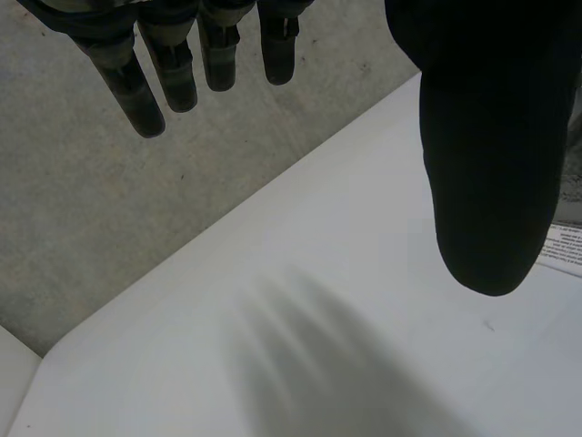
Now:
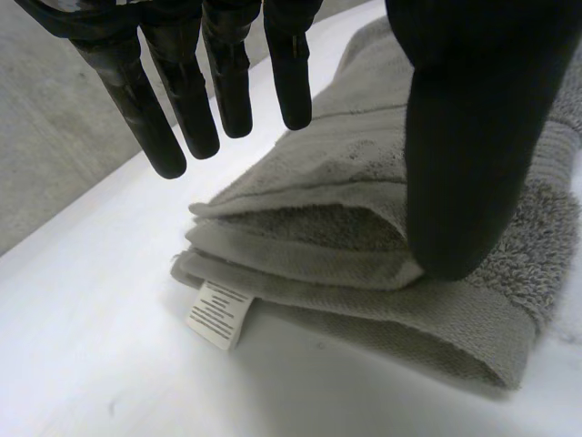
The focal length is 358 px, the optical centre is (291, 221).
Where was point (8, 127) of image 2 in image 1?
[247, 103]
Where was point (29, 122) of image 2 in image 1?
[261, 99]
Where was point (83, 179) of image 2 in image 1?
[292, 152]
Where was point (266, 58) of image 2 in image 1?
hidden
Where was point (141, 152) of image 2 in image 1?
[342, 130]
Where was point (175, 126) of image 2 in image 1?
[373, 107]
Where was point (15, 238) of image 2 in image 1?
[240, 198]
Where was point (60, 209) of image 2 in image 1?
[273, 177]
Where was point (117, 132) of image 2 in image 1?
[324, 111]
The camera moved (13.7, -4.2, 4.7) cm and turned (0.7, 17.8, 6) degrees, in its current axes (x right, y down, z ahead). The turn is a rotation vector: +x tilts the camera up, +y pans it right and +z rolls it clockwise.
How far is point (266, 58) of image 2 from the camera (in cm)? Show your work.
Same point in image 1: hidden, so can't triangulate
Depth ≈ 81.1 cm
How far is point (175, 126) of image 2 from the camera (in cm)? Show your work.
Same point in image 1: (373, 107)
Lens distortion: small
With the camera's turn undone = (373, 107) rotated by (-0.7, -17.8, -6) degrees = (249, 112)
Parallax in x = 249 - 175 = 74 px
Pixels from centre = 249 - 291 = -42 px
Depth = (focal length · move right - pixels from centre · move ahead) / parallax = (358 · 13.7 - (-42) · 4.7) / 74 = (4904.6 - (-197.4)) / 74 = 5102 / 74 = 68.9 cm
